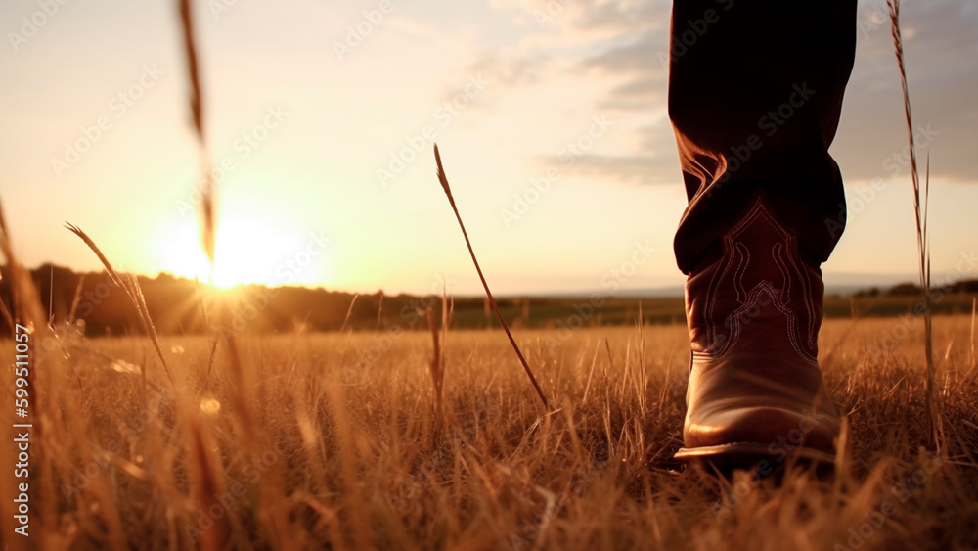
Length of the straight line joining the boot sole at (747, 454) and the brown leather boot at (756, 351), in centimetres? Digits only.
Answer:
15.6
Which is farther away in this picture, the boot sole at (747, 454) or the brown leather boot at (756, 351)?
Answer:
brown leather boot
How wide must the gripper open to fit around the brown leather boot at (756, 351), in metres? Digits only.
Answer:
0.106
